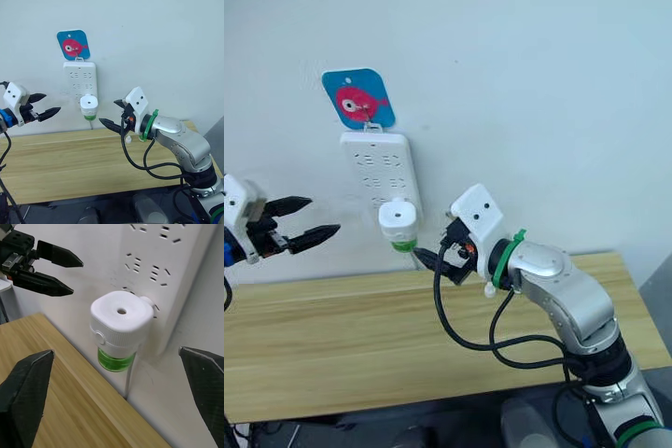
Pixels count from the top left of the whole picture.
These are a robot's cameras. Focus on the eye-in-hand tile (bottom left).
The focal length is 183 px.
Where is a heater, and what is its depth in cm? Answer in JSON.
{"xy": [121, 320], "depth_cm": 16.5}
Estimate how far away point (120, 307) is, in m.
0.18
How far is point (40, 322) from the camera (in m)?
0.66
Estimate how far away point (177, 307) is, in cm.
17.8
